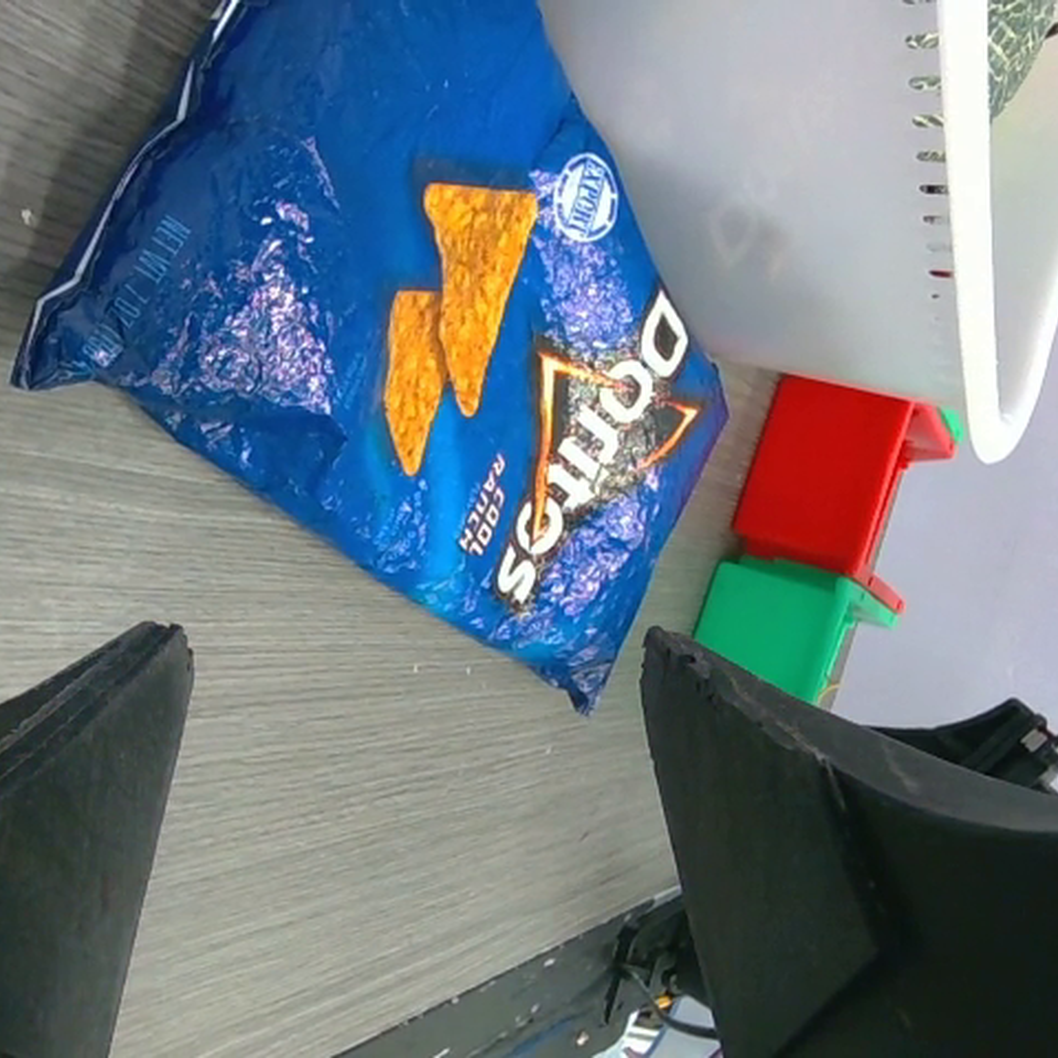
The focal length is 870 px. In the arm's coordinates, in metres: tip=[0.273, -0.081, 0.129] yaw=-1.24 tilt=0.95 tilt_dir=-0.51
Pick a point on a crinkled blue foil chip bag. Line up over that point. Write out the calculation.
Crinkled blue foil chip bag: pixel (364, 270)
Where the gripper would land: (94, 512)
Gap right in the image: about 0.059 m
Gap up in the image: about 0.060 m
Image right, in the arm's axes = (cos(yaw), sin(yaw)) = (cos(-1.24), sin(-1.24)) = (0.325, -0.946)
Image up, in the arm's axes = (-sin(yaw), cos(yaw)) = (0.946, 0.325)
Move = gap right * image right + gap up * image up = 0.059 * (0.325, -0.946) + 0.060 * (0.946, 0.325) = (0.076, -0.036) m
New position = tip + move = (0.273, -0.081) + (0.076, -0.036) = (0.349, -0.117) m
Length of the move = sqrt(0.076^2 + (-0.036)^2) = 0.084 m
Lined up before the move (within 0.02 m)? 0.084 >= 0.02, so no
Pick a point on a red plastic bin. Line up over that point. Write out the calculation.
Red plastic bin: pixel (838, 446)
Where the gripper would land: (94, 512)
Gap right in the image: about 0.412 m
Gap up in the image: about -0.037 m, ignoring height (the point only appears above the landing spot because of the viewpoint)
Image right, in the arm's axes = (cos(yaw), sin(yaw)) = (cos(-1.24), sin(-1.24)) = (0.325, -0.946)
Image up, in the arm's axes = (-sin(yaw), cos(yaw)) = (0.946, 0.325)
Move = gap right * image right + gap up * image up = 0.412 * (0.325, -0.946) + (-0.037) * (0.946, 0.325) = (0.099, -0.402) m
New position = tip + move = (0.273, -0.081) + (0.099, -0.402) = (0.372, -0.483) m
Length of the move = sqrt(0.099^2 + (-0.402)^2) = 0.414 m
Lined up before the move (within 0.02 m)? 0.414 >= 0.02, so no
